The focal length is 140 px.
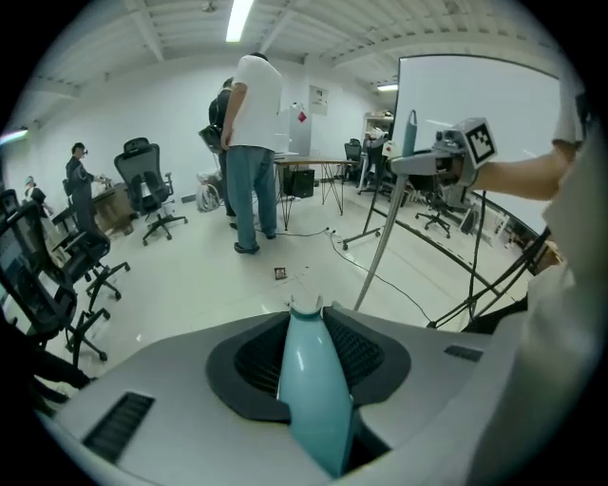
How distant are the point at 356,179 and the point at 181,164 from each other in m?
3.902

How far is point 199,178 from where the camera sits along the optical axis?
1.798m

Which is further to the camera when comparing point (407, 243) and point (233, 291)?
point (407, 243)

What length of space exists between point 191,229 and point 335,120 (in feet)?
11.740

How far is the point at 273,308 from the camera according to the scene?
0.858 m

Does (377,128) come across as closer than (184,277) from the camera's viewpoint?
No

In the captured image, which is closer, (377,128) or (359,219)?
(359,219)

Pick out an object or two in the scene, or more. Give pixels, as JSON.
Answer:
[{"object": "teal dustpan handle", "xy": [310, 380]}]

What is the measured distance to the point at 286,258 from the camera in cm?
123.3

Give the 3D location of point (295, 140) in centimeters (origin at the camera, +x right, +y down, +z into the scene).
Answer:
(-18.0, -178.0, 222.6)

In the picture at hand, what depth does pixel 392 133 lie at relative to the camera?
842mm

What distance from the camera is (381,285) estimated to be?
1.026 m

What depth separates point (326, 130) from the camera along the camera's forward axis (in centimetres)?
272.7

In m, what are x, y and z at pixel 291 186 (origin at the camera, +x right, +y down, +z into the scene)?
(-0.246, -0.892, 2.273)

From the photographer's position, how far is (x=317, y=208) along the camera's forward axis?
6.954ft

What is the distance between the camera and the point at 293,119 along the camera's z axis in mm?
1972

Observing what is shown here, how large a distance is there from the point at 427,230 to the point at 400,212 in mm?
597

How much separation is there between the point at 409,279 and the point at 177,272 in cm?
202.9
